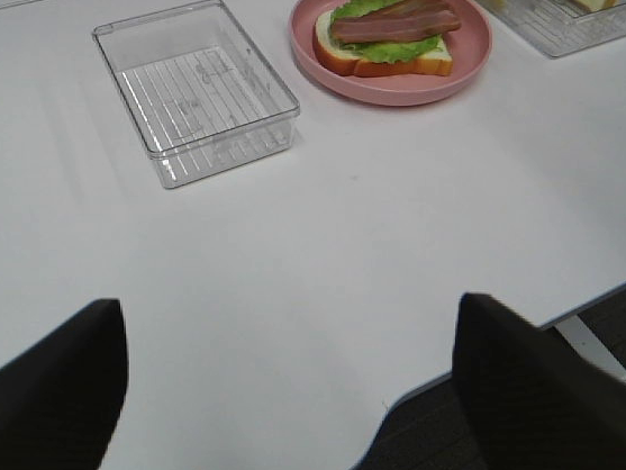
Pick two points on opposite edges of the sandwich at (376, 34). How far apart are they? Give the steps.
Actual size ≈ 13.5 cm
Opposite edges: (312, 35), (444, 33)
Size in the image = √((444 - 312)² + (35 - 33)²) = 132 px
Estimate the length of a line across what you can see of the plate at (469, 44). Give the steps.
Actual size ≈ 20.3 cm
Opposite edges: (291, 39), (491, 39)
Size in the image = 491 - 291 = 200 px
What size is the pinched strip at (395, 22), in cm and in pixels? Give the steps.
Actual size ≈ 12.6 cm
Opposite edges: (338, 39), (450, 7)
Size in the image = √((450 - 338)² + (39 - 7)²) = 116 px
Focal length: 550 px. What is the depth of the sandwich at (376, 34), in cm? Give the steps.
Distance = focal length × actual size / size in the image = 550 × 13.5 / 132 = 56.2 cm
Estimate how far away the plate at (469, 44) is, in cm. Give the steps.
Distance = focal length × actual size / size in the image = 550 × 20.3 / 200 = 55.8 cm
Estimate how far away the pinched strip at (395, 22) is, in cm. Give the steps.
Distance = focal length × actual size / size in the image = 550 × 12.6 / 116 = 59.7 cm
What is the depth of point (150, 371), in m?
0.366
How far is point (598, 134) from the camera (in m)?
0.524
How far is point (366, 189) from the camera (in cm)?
47.4
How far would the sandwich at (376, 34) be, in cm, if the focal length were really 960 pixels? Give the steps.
Distance = focal length × actual size / size in the image = 960 × 13.5 / 132 = 98.2 cm
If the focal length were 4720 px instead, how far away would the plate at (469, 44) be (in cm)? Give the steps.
Distance = focal length × actual size / size in the image = 4720 × 20.3 / 200 = 479.1 cm
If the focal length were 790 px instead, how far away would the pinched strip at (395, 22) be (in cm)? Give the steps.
Distance = focal length × actual size / size in the image = 790 × 12.6 / 116 = 85.8 cm
